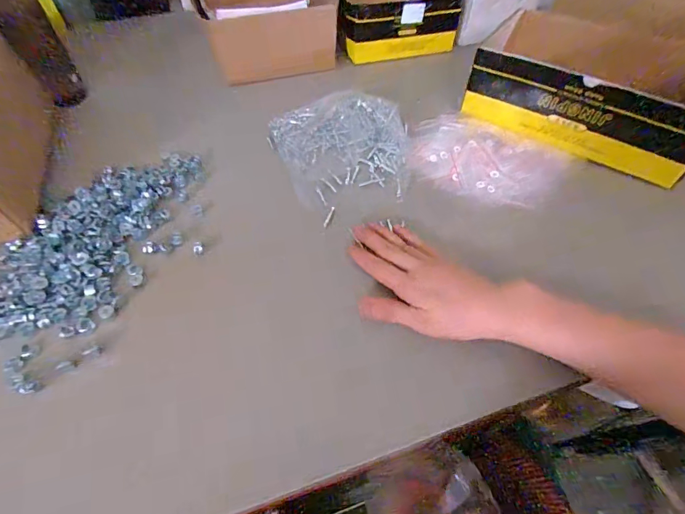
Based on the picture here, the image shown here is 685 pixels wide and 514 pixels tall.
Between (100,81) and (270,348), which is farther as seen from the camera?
(100,81)

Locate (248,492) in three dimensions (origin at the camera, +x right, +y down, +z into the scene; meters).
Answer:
(-0.107, 0.267, 0.427)

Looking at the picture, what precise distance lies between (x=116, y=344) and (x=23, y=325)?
0.286ft

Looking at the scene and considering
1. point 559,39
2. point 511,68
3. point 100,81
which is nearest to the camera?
point 511,68

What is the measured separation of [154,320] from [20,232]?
192 mm

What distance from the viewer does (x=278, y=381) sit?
0.483 meters

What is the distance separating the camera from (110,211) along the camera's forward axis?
45.1 cm

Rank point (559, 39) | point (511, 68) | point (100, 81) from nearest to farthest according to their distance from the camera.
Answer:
point (511, 68) < point (100, 81) < point (559, 39)

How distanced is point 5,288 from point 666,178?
77.9cm

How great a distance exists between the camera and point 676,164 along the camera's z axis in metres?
0.460

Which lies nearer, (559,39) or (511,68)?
(511,68)

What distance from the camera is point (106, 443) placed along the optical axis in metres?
0.369

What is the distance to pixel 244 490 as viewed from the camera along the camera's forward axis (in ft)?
1.394

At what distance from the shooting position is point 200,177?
0.514 metres

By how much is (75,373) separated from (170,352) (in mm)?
89

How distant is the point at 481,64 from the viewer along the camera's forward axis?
20.73 inches

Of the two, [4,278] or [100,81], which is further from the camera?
[100,81]

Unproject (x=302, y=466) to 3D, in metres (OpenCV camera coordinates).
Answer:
(-0.049, 0.254, 0.456)

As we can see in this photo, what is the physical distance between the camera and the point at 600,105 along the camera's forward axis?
1.558 ft

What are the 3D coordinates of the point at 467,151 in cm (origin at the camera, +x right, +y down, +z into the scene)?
(17.0, -14.3, 51.1)

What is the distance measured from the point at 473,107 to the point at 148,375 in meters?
0.556

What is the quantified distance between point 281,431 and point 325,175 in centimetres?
33.2

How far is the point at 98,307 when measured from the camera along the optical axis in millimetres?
389
